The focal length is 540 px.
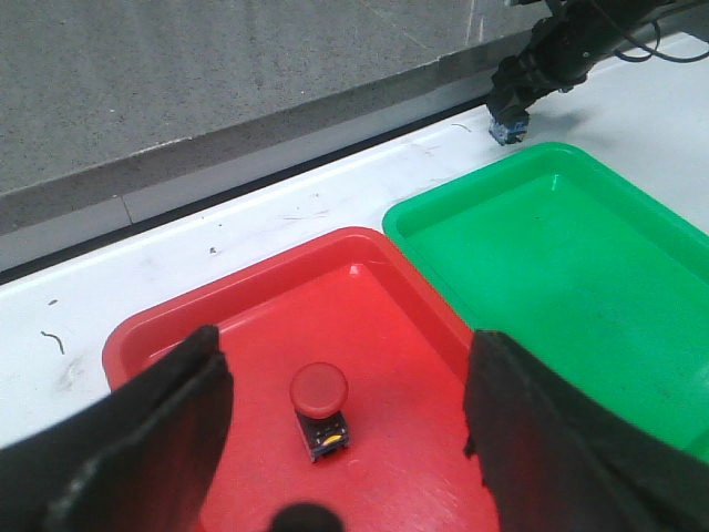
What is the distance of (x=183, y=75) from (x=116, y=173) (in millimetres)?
152

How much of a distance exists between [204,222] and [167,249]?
0.049 metres

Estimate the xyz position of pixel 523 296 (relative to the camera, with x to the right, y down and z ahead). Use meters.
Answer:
(0.156, 0.051, 0.504)

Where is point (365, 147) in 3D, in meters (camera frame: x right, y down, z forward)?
(0.012, -0.115, 0.666)

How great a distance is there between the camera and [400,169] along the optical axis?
0.637 metres

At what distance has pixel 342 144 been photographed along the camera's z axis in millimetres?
648

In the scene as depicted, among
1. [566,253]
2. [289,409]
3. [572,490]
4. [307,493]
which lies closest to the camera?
[572,490]

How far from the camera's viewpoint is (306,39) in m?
0.654

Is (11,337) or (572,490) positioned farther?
(11,337)

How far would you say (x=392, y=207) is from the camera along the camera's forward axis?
21.44 inches

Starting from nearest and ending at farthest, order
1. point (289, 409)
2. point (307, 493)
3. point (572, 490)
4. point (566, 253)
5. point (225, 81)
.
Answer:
point (572, 490)
point (307, 493)
point (289, 409)
point (566, 253)
point (225, 81)

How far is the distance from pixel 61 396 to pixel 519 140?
1.807ft

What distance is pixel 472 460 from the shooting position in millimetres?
397

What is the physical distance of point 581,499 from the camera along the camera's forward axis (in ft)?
0.238

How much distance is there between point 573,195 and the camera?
0.602m

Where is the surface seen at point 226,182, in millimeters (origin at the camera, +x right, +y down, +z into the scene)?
(-140, -64, 590)

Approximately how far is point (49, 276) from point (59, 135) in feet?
0.437

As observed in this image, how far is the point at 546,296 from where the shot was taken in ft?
1.654

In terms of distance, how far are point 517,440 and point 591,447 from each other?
0.020 m

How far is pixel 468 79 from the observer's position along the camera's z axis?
689mm

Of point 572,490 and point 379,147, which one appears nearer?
point 572,490

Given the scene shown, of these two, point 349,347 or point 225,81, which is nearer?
point 349,347

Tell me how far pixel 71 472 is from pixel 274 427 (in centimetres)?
36.9
